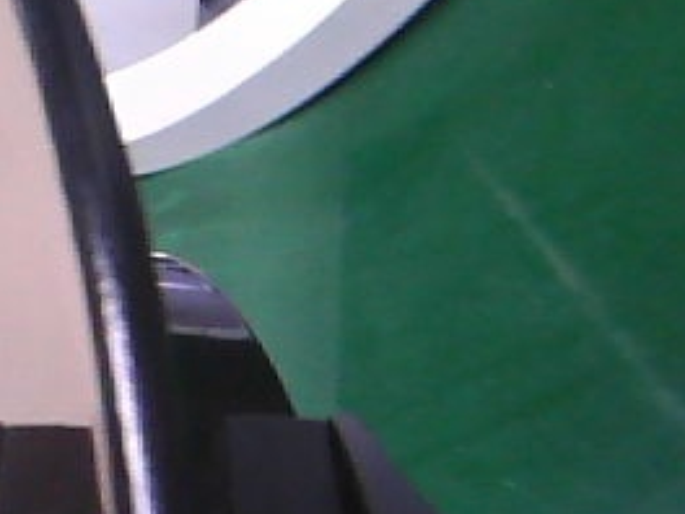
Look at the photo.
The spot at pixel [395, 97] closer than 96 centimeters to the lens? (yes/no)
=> Yes
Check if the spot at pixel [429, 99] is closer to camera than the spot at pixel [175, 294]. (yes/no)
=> No
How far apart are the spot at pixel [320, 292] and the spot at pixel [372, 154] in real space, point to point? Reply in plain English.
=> Close to 5.7 centimeters.
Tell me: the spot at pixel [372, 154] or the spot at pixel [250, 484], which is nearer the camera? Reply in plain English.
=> Looks like the spot at pixel [250, 484].
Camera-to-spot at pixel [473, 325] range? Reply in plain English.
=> The spot at pixel [473, 325] sits about 44.5 centimeters away.
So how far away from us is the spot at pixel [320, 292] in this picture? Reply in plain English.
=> Somewhere near 49.8 centimeters.
